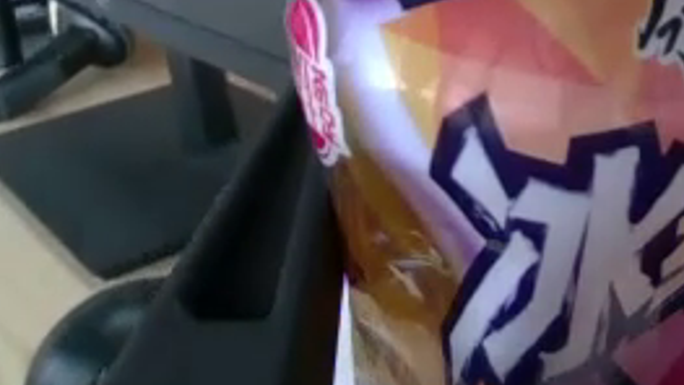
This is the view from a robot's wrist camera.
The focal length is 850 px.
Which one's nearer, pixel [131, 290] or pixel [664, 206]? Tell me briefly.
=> Pixel [664, 206], it seems.
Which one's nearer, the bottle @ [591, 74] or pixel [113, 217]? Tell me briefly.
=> The bottle @ [591, 74], it seems.
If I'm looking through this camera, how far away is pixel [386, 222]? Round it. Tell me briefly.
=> Somewhere near 3 inches.
